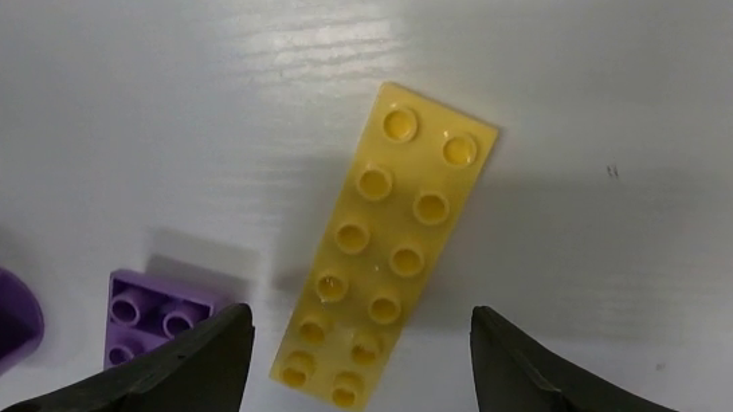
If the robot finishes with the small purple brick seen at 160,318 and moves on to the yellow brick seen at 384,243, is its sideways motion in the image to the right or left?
right

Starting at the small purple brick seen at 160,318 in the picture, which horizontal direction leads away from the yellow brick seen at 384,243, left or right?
left

